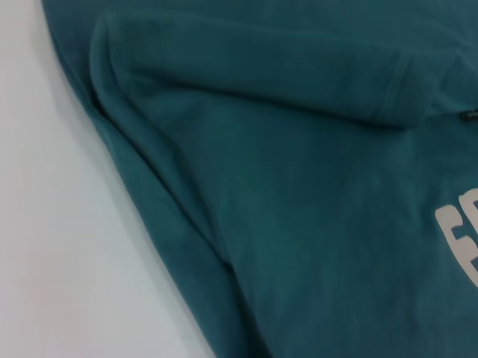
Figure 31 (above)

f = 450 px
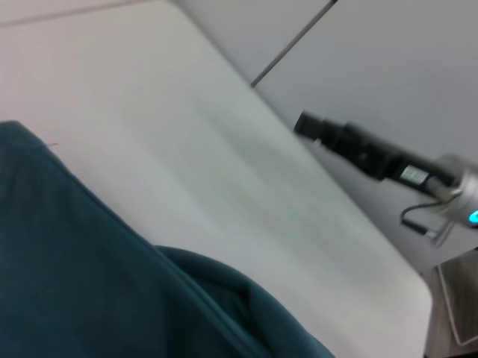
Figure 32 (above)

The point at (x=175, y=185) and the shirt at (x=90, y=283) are 14 centimetres apart.
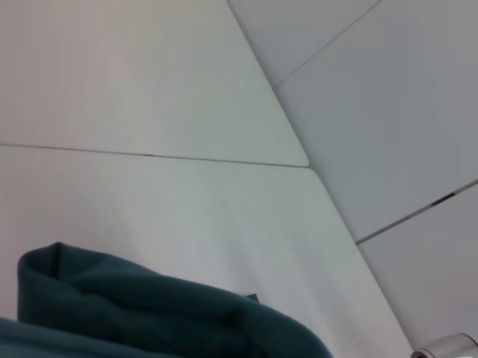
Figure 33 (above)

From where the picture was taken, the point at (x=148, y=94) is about 63 centimetres away.
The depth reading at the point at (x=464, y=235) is 77 centimetres.
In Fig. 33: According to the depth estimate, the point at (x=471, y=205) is 76 centimetres from the camera.
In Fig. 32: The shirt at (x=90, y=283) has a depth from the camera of 35 centimetres.
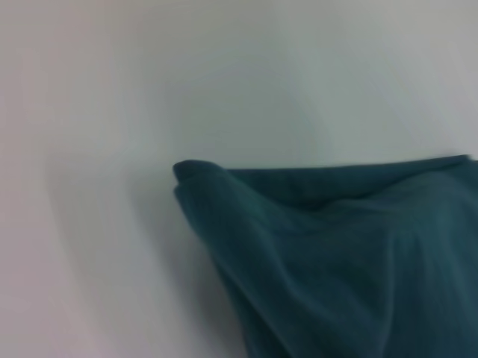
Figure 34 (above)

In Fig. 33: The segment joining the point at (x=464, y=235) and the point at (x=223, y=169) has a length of 43 centimetres.
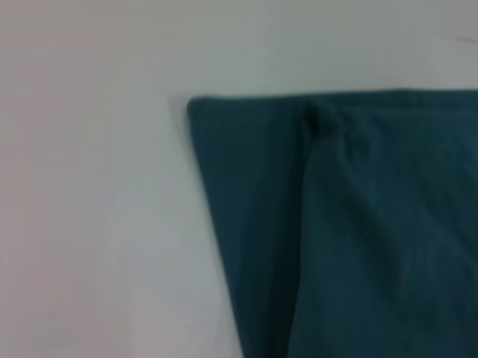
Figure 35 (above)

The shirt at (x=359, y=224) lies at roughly 29 centimetres from the camera.
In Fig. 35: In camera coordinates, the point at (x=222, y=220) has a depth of 26 centimetres.
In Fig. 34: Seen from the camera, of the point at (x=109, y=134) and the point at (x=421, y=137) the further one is the point at (x=421, y=137).
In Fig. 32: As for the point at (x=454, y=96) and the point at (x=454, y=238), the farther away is the point at (x=454, y=238).
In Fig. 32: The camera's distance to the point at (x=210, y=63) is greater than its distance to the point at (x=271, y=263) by 14 centimetres.
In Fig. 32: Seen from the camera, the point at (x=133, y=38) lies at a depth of 55 centimetres.
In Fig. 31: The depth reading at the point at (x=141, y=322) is 20 centimetres.
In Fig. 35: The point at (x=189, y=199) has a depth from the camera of 26 centimetres.
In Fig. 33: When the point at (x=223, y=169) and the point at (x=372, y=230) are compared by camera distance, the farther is the point at (x=372, y=230).
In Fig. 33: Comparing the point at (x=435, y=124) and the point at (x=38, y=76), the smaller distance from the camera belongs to the point at (x=38, y=76).
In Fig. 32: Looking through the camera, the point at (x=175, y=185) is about 46 centimetres away.
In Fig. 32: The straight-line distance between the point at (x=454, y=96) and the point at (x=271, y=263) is 29 centimetres.
